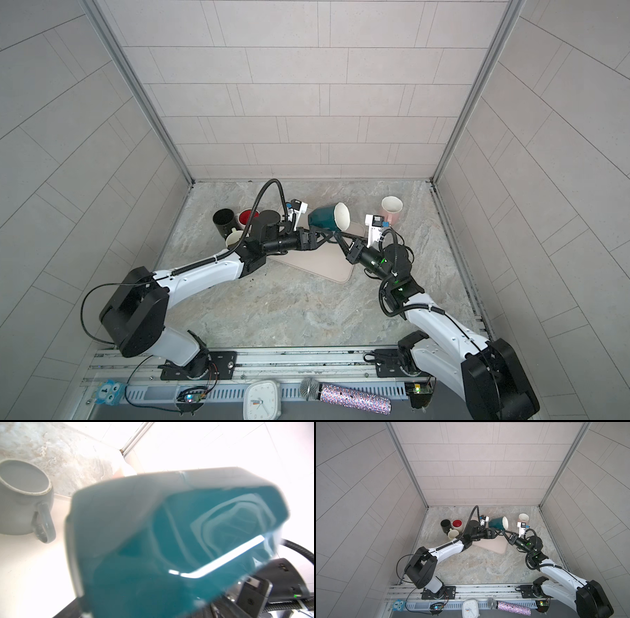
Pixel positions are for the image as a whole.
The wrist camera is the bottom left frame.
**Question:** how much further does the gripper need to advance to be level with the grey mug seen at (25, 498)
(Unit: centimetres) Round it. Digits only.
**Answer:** 9

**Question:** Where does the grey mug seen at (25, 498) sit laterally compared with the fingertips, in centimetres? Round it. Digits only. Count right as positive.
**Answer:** -17

